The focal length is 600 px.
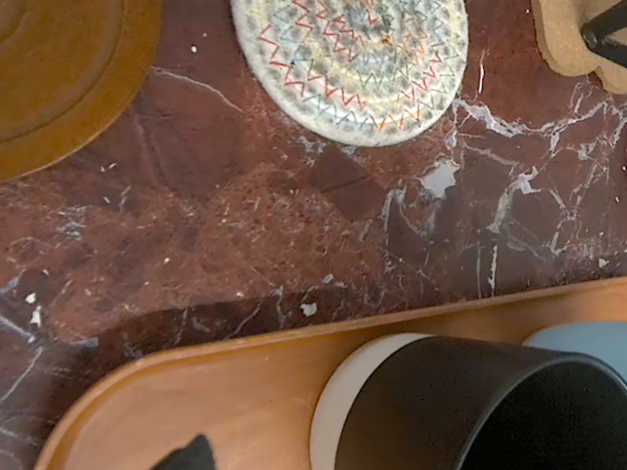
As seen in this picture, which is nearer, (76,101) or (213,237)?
(76,101)

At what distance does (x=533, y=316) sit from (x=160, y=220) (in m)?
0.174

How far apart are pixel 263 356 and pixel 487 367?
0.311 ft

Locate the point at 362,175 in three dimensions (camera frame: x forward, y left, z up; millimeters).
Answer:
(259, -21, 24)

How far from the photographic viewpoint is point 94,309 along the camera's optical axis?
0.228 metres

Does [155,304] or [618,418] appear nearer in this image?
[618,418]

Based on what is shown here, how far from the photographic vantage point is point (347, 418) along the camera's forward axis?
0.222 metres

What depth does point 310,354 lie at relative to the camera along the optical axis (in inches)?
9.90

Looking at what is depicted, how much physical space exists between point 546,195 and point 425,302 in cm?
8.6

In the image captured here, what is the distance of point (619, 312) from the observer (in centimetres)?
31.7

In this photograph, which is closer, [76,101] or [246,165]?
[76,101]

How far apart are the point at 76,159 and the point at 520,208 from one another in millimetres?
188

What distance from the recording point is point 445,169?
0.273 meters

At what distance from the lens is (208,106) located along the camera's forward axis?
0.774 feet

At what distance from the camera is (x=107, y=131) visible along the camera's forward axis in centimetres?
22.6

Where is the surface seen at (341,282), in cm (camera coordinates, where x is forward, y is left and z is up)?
(25.9, -1.3, -1.8)

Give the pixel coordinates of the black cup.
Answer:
(483,468)

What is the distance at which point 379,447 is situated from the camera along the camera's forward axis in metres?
0.192
